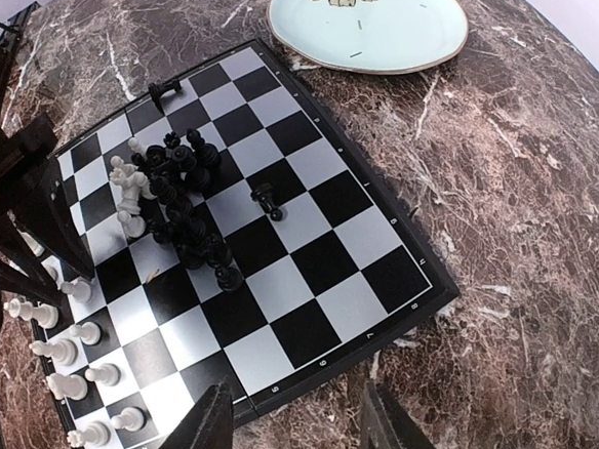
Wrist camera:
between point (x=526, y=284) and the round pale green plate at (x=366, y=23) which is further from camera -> round pale green plate at (x=366, y=23)
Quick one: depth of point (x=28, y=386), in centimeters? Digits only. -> 20.8
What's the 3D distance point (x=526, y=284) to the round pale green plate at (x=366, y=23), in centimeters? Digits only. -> 27.7
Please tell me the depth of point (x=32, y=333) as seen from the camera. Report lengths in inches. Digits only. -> 8.9
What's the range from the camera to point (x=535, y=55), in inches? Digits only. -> 11.4
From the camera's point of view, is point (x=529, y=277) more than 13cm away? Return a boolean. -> True
